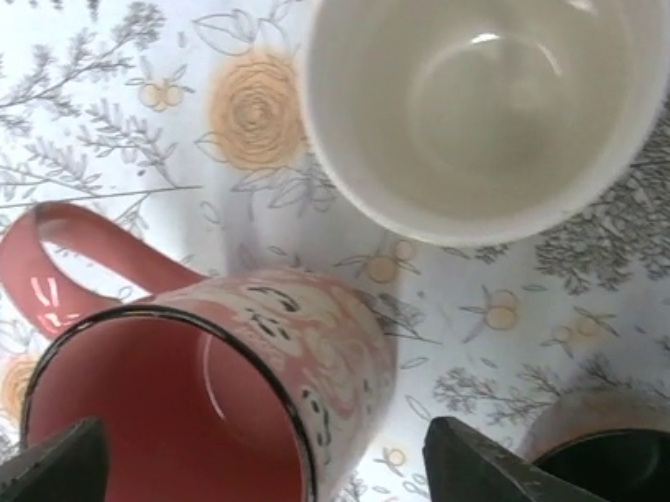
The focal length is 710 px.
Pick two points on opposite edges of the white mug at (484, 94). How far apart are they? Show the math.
Real size ≈ 7.8 cm
Edges: (302, 94), (667, 94)
Size in the image = 667 − 302 = 365 px
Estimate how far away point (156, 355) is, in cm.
24.7
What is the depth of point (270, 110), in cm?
27.7
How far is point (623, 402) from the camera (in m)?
0.253
